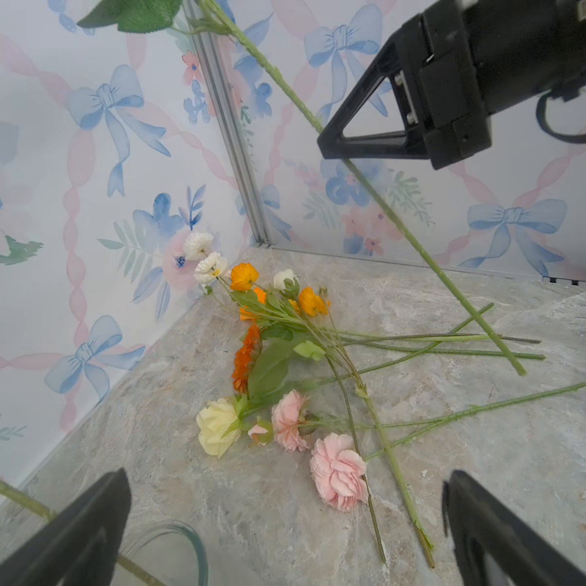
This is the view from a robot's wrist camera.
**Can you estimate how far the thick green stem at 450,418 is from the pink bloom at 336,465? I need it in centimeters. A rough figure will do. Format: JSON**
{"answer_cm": 17}

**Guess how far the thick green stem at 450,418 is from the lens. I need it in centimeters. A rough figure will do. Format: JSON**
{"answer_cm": 42}

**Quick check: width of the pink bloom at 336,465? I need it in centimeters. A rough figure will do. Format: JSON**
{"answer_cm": 6}

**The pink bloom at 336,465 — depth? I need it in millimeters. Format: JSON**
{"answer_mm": 366}

